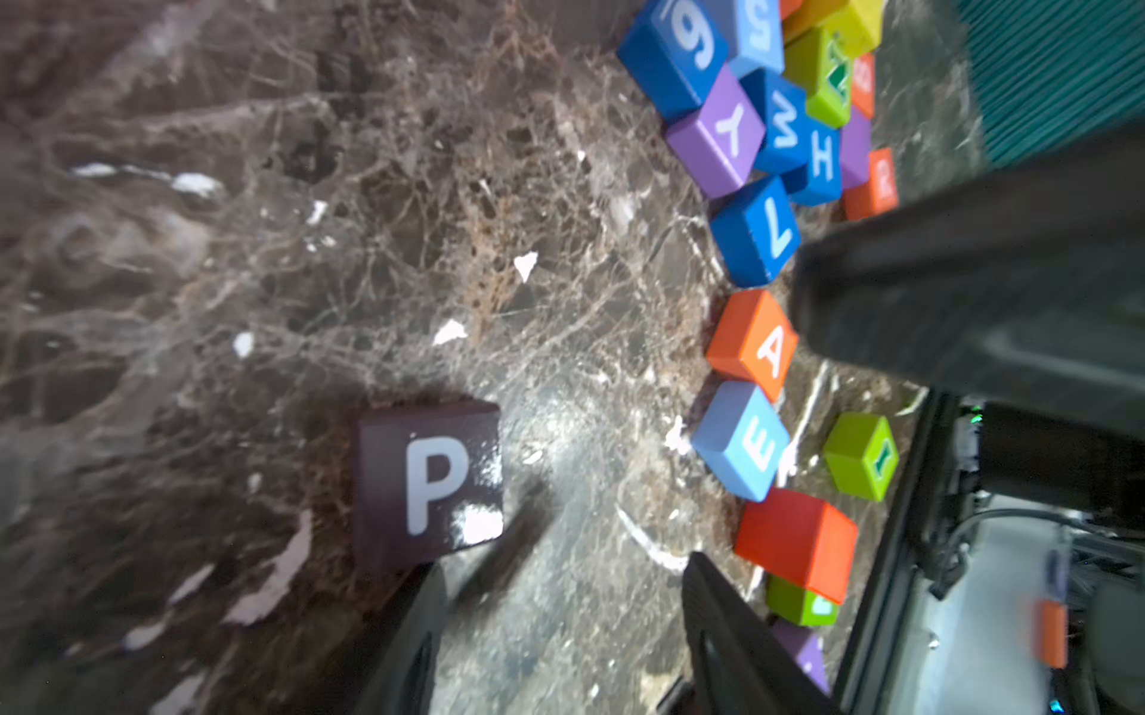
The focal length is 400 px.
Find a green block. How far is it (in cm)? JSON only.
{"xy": [860, 453], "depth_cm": 18.8}
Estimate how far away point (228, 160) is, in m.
0.077
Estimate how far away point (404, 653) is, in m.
0.067
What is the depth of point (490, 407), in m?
0.091
